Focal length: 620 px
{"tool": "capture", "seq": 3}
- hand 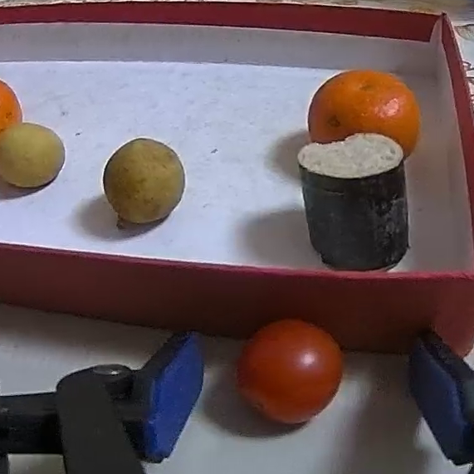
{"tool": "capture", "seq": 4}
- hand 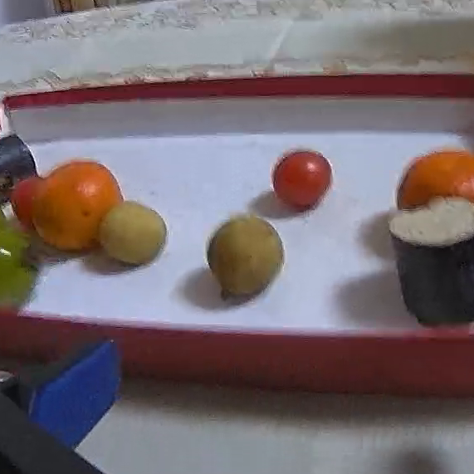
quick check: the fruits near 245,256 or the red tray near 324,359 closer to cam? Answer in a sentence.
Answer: The nearer one is the red tray.
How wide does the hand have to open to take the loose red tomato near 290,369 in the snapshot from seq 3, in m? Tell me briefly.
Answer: Somewhere near 0.026 m.
